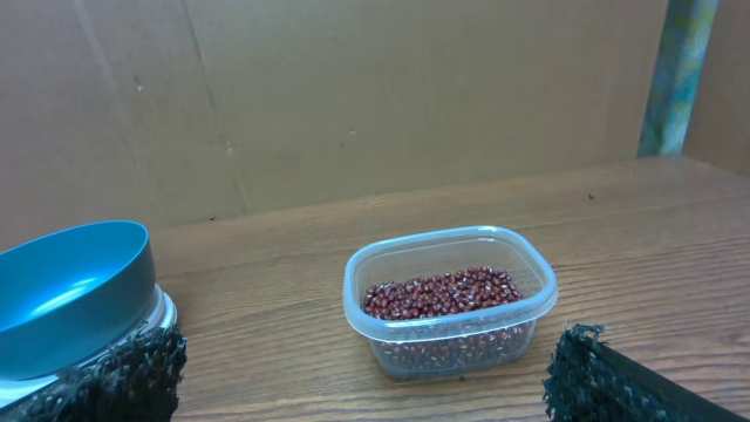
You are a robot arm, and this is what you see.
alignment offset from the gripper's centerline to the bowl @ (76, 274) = Left by 314 millimetres, then down by 157 millimetres.
